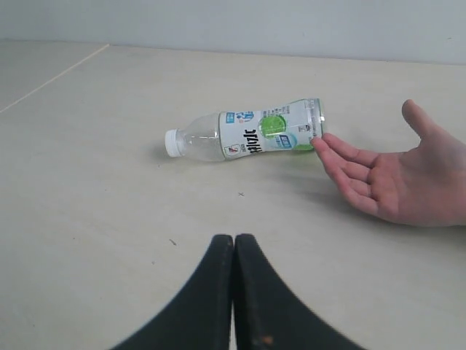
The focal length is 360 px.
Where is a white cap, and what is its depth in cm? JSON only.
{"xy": [172, 142], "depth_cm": 52.1}
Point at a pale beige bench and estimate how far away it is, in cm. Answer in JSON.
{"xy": [95, 241], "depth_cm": 46.3}
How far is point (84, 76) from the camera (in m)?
0.887
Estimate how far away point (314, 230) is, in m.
0.404
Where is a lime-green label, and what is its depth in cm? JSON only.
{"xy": [251, 133], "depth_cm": 48.1}
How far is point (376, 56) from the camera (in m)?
0.657
